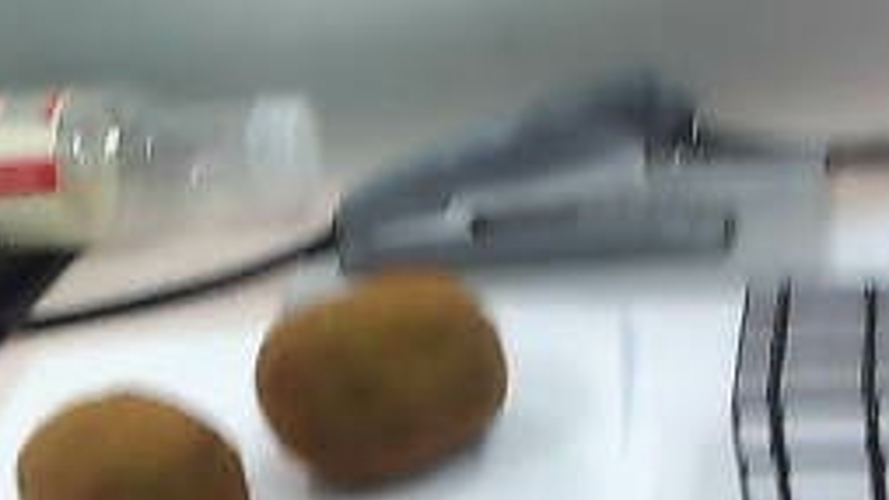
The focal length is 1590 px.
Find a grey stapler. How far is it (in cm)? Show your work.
Location: (614, 176)
Endpoints: (386, 174), (824, 174)
Apparent size = 824 − 386 = 438 px
True size ≈ 15.3 cm
Depth = focal length × true size / apparent size = 1590 × 15.3 / 438 = 55.5 cm
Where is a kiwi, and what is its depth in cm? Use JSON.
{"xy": [131, 484], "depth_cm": 40.2}
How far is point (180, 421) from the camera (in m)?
0.416
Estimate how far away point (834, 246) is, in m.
0.517
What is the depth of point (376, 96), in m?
0.640
